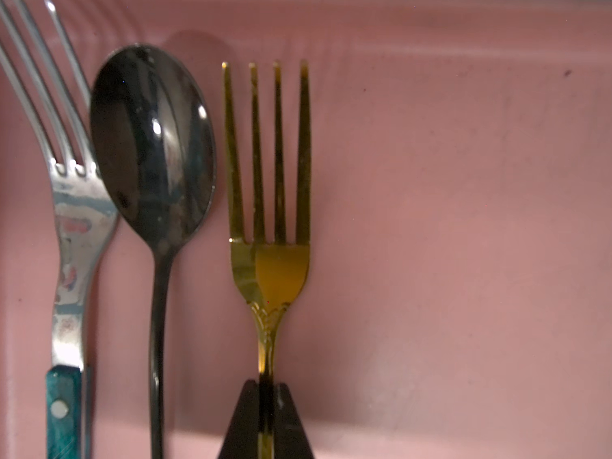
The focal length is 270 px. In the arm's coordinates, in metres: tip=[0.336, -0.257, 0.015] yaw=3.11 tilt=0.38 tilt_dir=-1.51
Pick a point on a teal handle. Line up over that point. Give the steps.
Teal handle: pixel (64, 439)
Where the gripper would land: (268, 388)
Error right in the image ≈ -0.072 m
Error up in the image ≈ -0.014 m
Image right, in the arm's axes = (cos(yaw), sin(yaw)) = (cos(3.11), sin(3.11)) = (-1.000, 0.032)
Image up, in the arm's axes = (-sin(yaw), cos(yaw)) = (-0.032, -1.000)
Move = error right × image right + error up × image up = -0.072 × (-1.000, 0.032) + (-0.014) × (-0.032, -1.000) = (0.072, 0.012) m
New position = tip + move = (0.336, -0.257) + (0.072, 0.012) = (0.408, -0.245) m
Distance to move = √(0.072² + 0.012²) = 0.073 m
Already lined up (within 0.02 m)? 0.073 ≥ 0.02, so no
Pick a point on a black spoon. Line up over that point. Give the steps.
Black spoon: pixel (153, 139)
Where the gripper would land: (268, 388)
Error right in the image ≈ -0.033 m
Error up in the image ≈ 0.079 m
Image right, in the arm's axes = (cos(yaw), sin(yaw)) = (cos(3.11), sin(3.11)) = (-1.000, 0.032)
Image up, in the arm's axes = (-sin(yaw), cos(yaw)) = (-0.032, -1.000)
Move = error right × image right + error up × image up = -0.033 × (-1.000, 0.032) + 0.079 × (-0.032, -1.000) = (0.030, -0.080) m
New position = tip + move = (0.336, -0.257) + (0.030, -0.080) = (0.366, -0.337) m
Distance to move = √(0.030² + (-0.080)²) = 0.085 m
Already lined up (within 0.02 m)? 0.085 ≥ 0.02, so no
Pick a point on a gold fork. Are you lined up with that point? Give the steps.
Gold fork: pixel (281, 272)
Where the gripper would land: (268, 388)
Error right in the image ≈ 0.004 m
Error up in the image ≈ 0.041 m
Image right, in the arm's axes = (cos(yaw), sin(yaw)) = (cos(3.11), sin(3.11)) = (-1.000, 0.032)
Image up, in the arm's axes = (-sin(yaw), cos(yaw)) = (-0.032, -1.000)
Move = error right × image right + error up × image up = 0.004 × (-1.000, 0.032) + 0.041 × (-0.032, -1.000) = (-0.005, -0.041) m
New position = tip + move = (0.336, -0.257) + (-0.005, -0.041) = (0.331, -0.298) m
Distance to move = √((-0.005)² + (-0.041)²) = 0.041 m
Lined up (within 0.02 m)? 0.041 ≥ 0.02, so no
